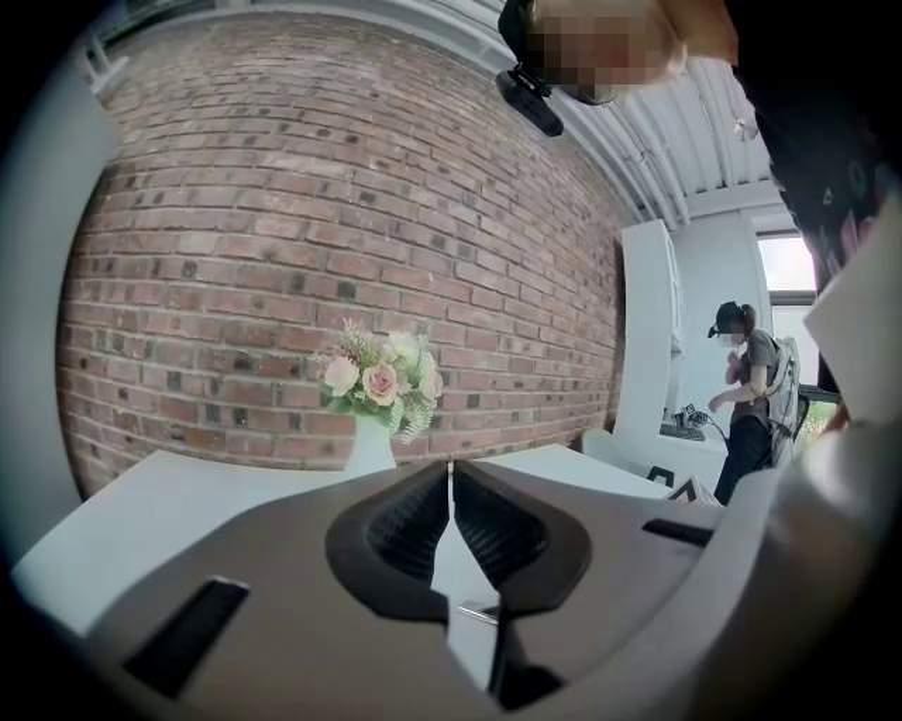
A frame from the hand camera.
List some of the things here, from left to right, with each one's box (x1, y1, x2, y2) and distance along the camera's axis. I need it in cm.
- pink flower bouquet: [317, 320, 443, 444], 25.5 cm
- white flower vase: [344, 415, 396, 480], 28.0 cm
- white chair: [581, 428, 674, 487], 82.9 cm

